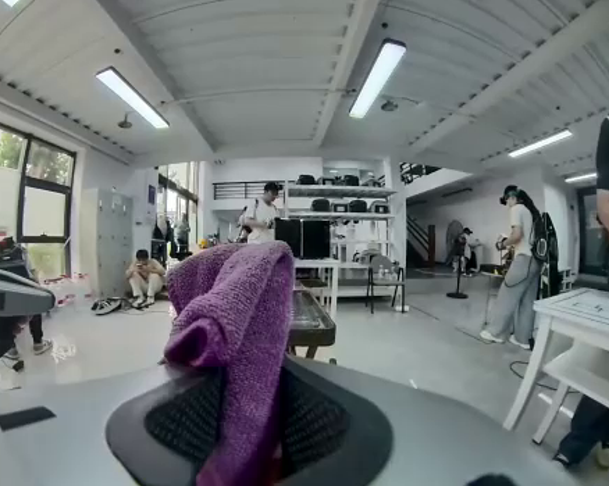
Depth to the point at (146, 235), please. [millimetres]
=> 3555 millimetres
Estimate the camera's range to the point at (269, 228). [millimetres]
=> 2690 millimetres
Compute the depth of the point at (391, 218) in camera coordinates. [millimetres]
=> 3871 millimetres
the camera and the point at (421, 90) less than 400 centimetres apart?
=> yes
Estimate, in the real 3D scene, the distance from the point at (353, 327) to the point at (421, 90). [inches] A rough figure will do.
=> 123 inches
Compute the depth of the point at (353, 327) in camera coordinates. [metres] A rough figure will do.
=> 2.47 metres
